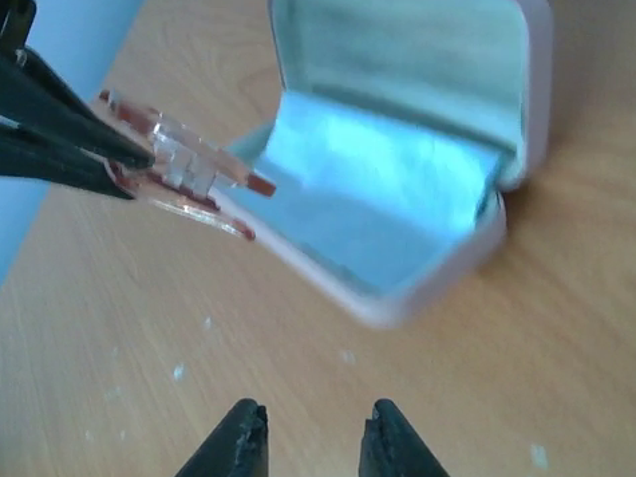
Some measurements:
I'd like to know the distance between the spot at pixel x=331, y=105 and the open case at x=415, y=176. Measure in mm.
71 millimeters
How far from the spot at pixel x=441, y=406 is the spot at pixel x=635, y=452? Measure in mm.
65 millimeters
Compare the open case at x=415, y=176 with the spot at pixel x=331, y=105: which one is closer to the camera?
The open case at x=415, y=176
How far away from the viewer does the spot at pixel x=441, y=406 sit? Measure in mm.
197 millimeters
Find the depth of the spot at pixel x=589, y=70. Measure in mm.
195 millimeters
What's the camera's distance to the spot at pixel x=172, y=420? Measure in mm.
315 millimeters
